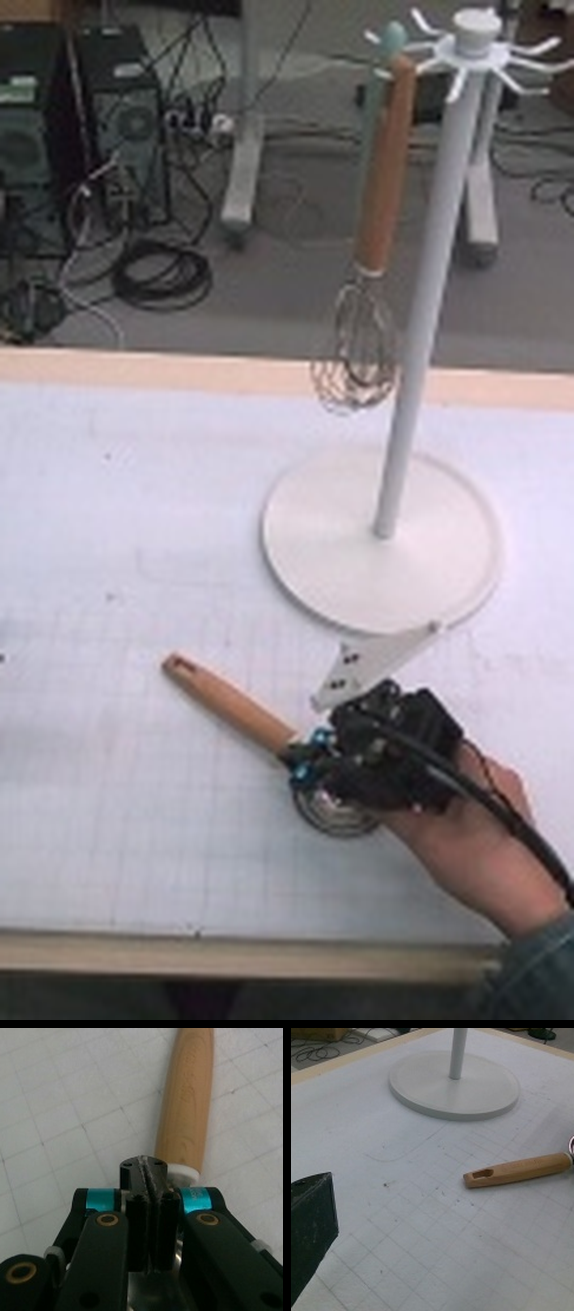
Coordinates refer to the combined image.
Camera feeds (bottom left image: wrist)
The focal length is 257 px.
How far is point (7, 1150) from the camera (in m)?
0.144
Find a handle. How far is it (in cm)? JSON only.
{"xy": [185, 1099], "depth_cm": 12.1}
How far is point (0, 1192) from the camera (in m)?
0.134
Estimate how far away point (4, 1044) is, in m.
0.178
